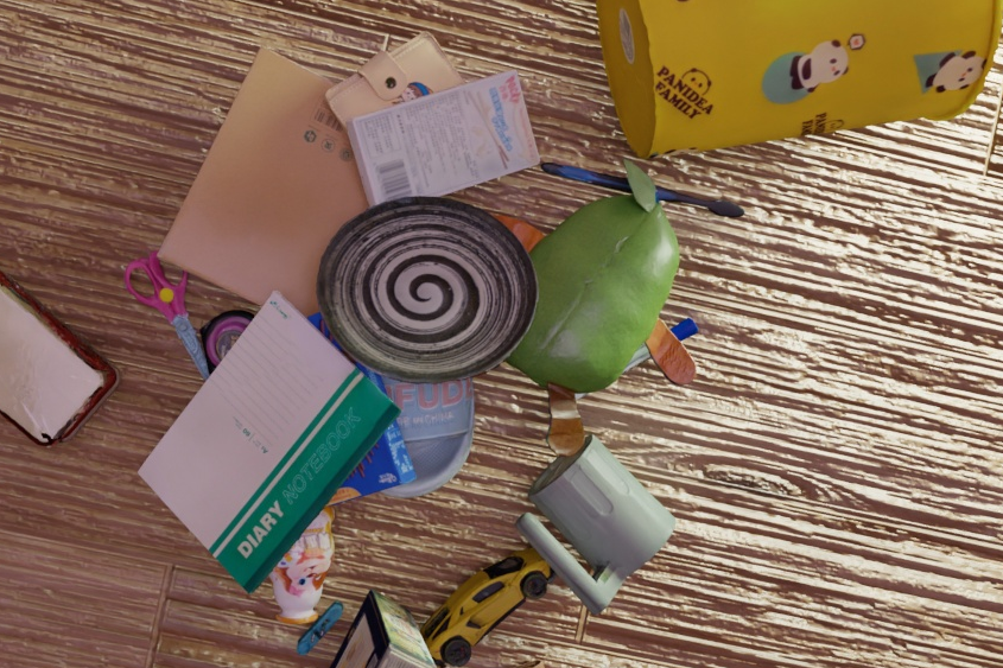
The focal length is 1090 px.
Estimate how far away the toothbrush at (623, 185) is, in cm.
98.3
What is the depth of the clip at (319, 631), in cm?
95.8
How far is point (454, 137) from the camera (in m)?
0.925
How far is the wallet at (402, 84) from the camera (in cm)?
95.2
